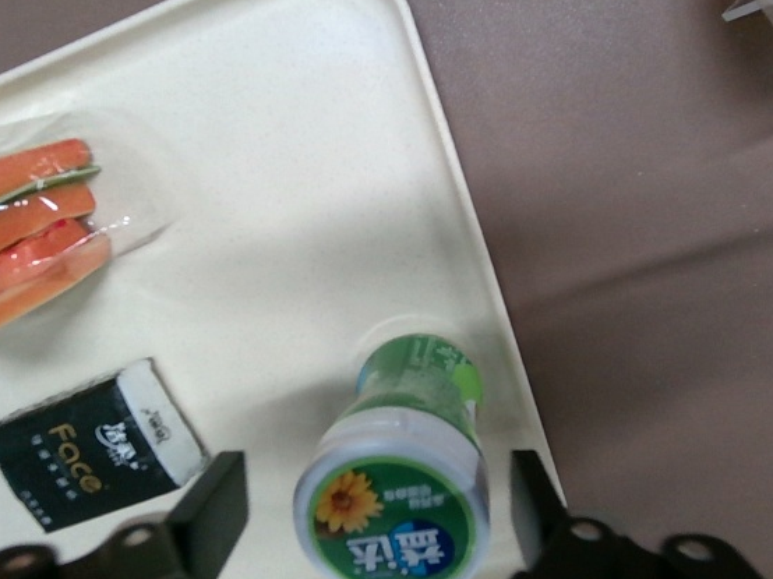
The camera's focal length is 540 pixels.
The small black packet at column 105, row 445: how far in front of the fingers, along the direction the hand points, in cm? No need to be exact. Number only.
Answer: 6
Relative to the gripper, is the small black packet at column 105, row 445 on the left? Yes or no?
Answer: yes
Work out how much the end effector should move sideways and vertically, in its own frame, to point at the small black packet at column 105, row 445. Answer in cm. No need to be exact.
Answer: left by 12, down by 2
